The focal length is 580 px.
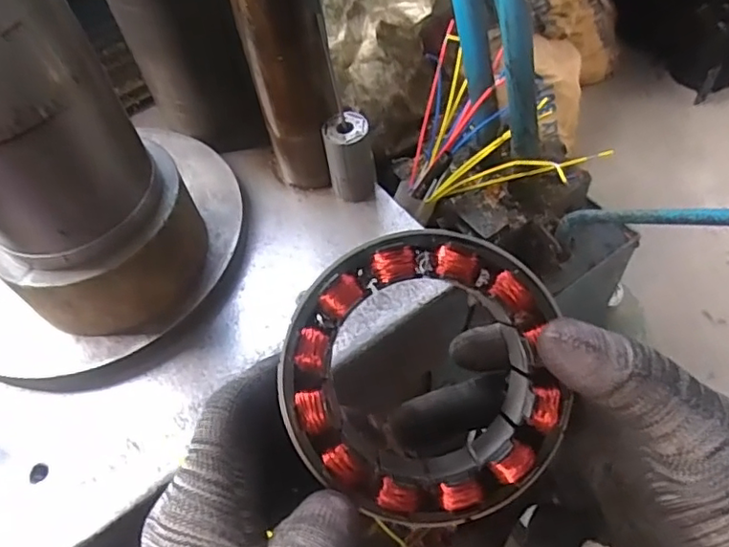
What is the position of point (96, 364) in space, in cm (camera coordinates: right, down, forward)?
(-19.9, 6.8, 43.2)

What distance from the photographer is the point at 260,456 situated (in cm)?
23.3

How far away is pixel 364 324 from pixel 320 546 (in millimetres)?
262

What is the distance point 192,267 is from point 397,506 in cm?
28.7

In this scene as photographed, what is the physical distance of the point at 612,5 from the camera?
1215mm

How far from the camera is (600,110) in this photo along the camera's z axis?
47.05 inches

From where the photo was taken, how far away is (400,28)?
2.153ft

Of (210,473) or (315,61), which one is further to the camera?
(315,61)

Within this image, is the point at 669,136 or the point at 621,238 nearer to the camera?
the point at 621,238

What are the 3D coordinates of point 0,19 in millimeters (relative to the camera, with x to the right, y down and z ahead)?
(-174, -122, 278)

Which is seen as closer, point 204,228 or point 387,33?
point 204,228

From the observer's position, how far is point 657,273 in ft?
3.06

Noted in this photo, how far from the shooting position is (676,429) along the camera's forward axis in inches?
7.70

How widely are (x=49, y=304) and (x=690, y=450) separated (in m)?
0.39

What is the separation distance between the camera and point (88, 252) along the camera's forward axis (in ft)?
1.27

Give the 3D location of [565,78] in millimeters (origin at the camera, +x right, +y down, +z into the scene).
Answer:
(342, -331, 988)

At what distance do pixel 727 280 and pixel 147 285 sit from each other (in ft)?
2.95

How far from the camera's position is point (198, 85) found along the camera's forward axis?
1.677ft

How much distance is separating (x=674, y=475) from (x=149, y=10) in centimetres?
46.6

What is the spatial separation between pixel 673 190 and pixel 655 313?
0.28 m

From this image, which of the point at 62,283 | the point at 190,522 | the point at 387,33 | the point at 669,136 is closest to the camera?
the point at 190,522

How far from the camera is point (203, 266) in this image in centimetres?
47.2

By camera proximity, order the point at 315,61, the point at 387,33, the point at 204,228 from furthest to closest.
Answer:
1. the point at 387,33
2. the point at 204,228
3. the point at 315,61
